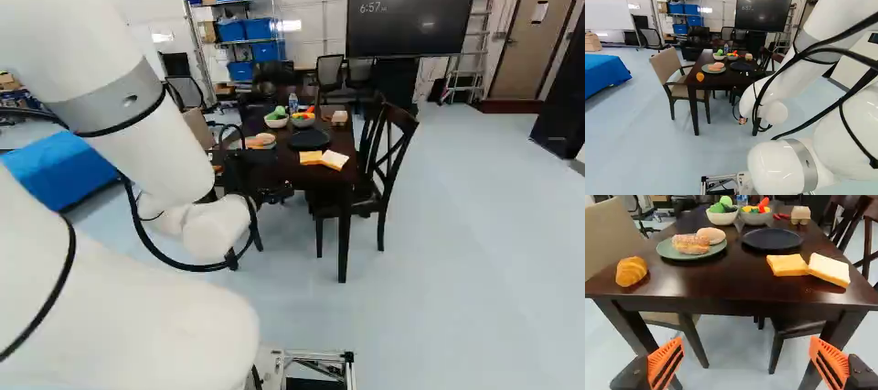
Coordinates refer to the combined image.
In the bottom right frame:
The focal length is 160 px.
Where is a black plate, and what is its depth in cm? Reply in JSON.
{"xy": [772, 239], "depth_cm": 66.8}
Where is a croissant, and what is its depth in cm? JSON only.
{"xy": [631, 271], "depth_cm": 39.6}
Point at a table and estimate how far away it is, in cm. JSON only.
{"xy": [721, 284], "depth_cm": 42.4}
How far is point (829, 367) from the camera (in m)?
0.138
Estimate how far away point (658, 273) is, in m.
0.461
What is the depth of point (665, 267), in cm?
49.1
